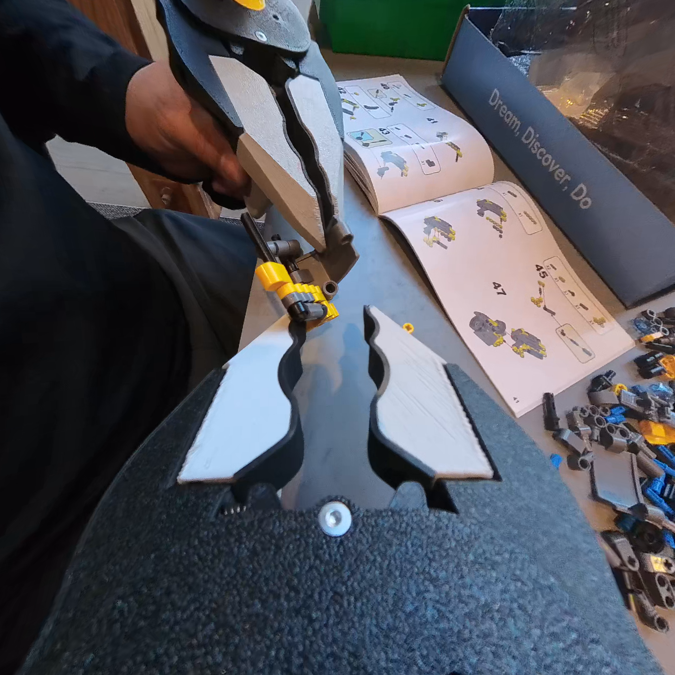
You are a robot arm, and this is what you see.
Question: Is it the green bin at pixel (x=383, y=29) or the dark box at pixel (x=547, y=164) that's closer to the camera?
Answer: the dark box

Question: In the actual world, the open instruction booklet at pixel (x=511, y=274) is how far from the point at (x=619, y=148) in millimeters?
Answer: 133 mm

Question: i need the depth for the assembly at pixel (x=303, y=292)
Measure in millimeters.
Answer: 121 mm

Question: If I drew a straight line from the green bin at pixel (x=383, y=29) to the dark box at pixel (x=547, y=164), how long would it be in millimeters?
Answer: 248 mm

Question: Work out how far the open instruction booklet at pixel (x=511, y=274) is from the camera's viewpoint. Measure in millimeters.
Answer: 223 mm

